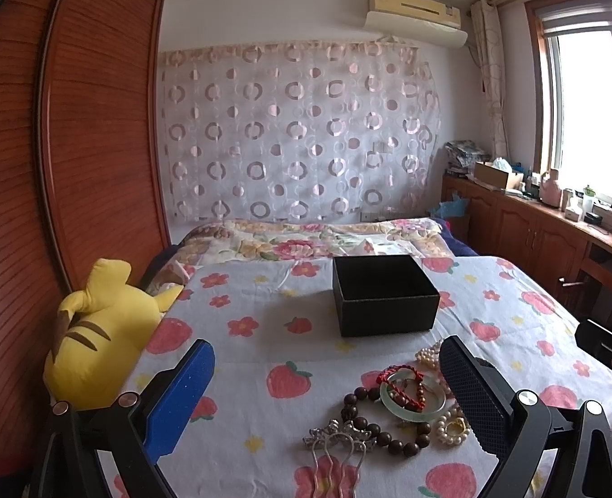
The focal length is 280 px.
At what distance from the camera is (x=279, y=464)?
18.5cm

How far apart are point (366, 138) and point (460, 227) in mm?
1006

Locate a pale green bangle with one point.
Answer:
(411, 395)

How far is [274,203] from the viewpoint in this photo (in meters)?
2.234

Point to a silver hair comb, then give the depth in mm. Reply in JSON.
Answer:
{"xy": [335, 430], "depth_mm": 204}

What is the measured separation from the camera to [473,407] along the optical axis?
6.7 cm

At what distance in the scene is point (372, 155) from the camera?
83.48 inches

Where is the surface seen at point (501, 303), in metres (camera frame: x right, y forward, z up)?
(0.327, 0.377, -0.089)

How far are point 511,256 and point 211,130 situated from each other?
7.654 feet

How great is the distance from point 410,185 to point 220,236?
1639 mm

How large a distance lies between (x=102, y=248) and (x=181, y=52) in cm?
186.1

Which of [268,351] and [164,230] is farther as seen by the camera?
[164,230]

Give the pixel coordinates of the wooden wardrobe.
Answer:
(79,136)

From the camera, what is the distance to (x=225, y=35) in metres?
1.677

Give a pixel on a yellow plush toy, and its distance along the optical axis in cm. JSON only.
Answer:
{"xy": [97, 334], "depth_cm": 46.2}

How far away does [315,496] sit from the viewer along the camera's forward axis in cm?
15.5

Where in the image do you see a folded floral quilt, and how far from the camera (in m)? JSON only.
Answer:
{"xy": [309, 238], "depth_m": 1.412}

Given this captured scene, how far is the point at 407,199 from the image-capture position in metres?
2.249

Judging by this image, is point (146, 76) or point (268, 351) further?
point (146, 76)

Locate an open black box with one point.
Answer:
(383, 295)

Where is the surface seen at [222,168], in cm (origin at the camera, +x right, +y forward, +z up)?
(-67.0, 209.3, 64.1)

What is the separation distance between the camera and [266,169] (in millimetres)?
2123
